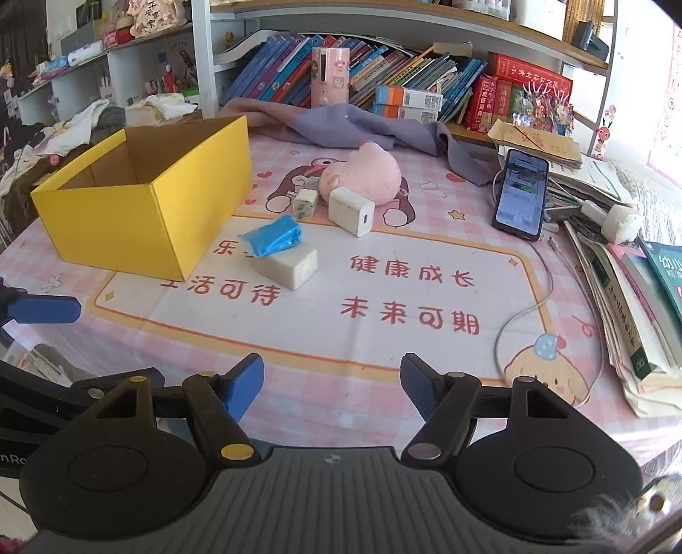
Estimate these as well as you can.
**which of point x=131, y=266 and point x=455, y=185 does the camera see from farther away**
point x=455, y=185

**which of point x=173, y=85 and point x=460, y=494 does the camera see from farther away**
point x=173, y=85

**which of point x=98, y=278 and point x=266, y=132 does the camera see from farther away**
point x=266, y=132

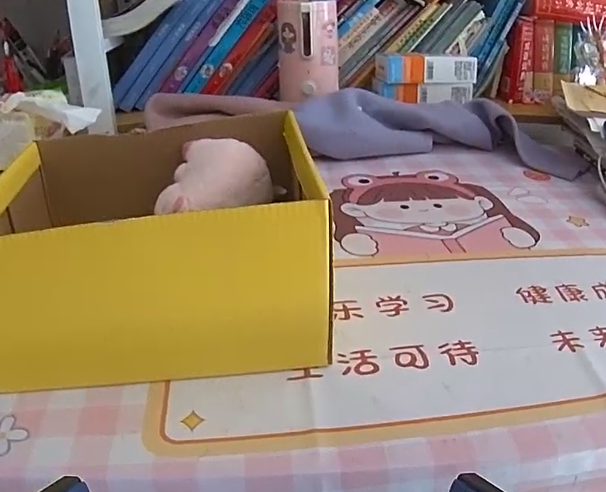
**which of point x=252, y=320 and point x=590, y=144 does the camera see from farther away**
point x=590, y=144

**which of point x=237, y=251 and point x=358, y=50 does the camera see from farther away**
point x=358, y=50

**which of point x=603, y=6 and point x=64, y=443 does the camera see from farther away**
point x=603, y=6

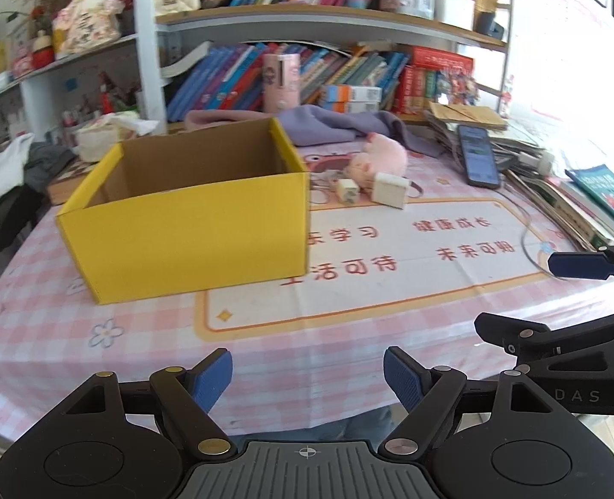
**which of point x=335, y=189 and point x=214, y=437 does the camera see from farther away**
point x=335, y=189

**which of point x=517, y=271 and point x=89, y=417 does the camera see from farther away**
point x=517, y=271

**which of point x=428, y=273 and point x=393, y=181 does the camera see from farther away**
point x=393, y=181

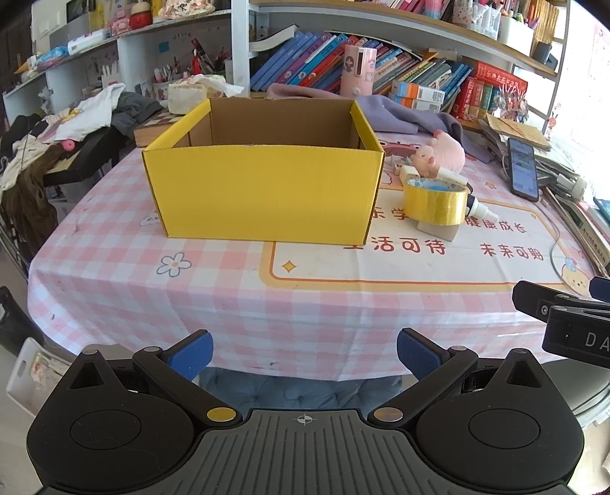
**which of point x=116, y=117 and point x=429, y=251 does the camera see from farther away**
point x=116, y=117

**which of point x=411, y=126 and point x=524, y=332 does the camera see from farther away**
point x=411, y=126

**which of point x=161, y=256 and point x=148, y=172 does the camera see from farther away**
point x=161, y=256

